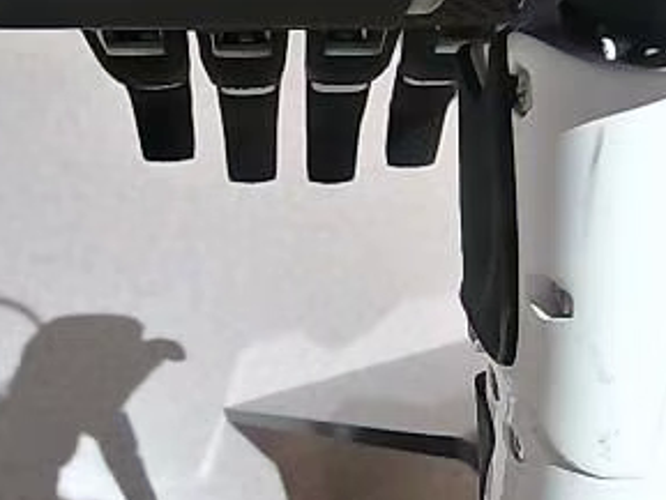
Range to the point at (162, 445) (millimetres)? Leave out the unit. 601
Depth of the point at (381, 185) from the viewer (millimetres)? Leave out the unit. 733
the point at (153, 422) further than 1100 millimeters from cam
Yes or no? No
distance from the point at (162, 445) to the point at (381, 185) (millimetres)? Leave out the unit. 317
The point at (289, 240) is how far from the camera (millimetres)? Leave out the unit. 686
